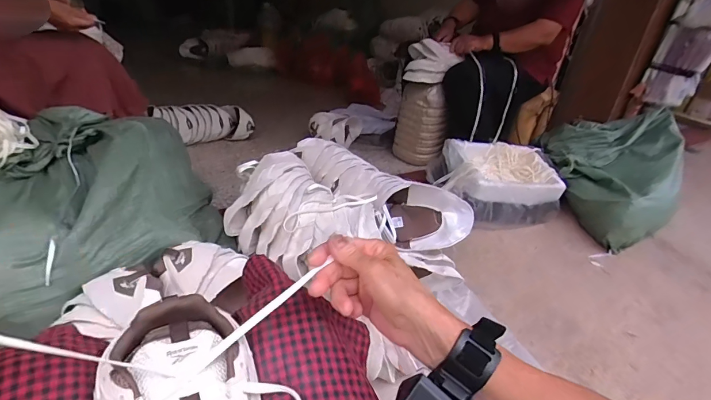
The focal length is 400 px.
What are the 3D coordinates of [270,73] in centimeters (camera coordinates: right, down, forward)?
(-53.7, -80.2, 254.6)

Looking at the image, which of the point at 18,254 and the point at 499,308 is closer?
the point at 18,254

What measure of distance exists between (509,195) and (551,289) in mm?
315

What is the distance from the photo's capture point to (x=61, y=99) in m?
1.090

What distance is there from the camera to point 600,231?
133.0 cm

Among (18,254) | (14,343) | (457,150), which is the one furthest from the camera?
(457,150)

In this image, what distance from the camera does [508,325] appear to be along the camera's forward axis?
3.485 ft

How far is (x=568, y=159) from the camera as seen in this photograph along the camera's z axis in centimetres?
131.1

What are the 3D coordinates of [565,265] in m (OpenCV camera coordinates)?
(0.611, 0.190, 1.172)

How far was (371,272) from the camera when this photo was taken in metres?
0.352

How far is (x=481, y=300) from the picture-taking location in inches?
42.98

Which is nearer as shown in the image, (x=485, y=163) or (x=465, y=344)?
(x=465, y=344)

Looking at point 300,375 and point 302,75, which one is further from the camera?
point 302,75

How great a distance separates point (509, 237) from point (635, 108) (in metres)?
0.852

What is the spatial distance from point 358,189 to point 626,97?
1.275 m

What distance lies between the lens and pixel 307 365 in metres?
0.375

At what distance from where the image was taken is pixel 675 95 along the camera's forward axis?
151.7cm

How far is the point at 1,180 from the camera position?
728 millimetres

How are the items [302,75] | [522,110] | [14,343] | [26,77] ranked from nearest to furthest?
[14,343], [26,77], [522,110], [302,75]

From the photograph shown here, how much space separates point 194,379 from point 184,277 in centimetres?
40.6

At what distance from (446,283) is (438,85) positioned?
0.727m

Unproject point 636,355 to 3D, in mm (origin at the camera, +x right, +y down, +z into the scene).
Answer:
(711, 394, 1019)

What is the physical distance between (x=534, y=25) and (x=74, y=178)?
4.480 ft
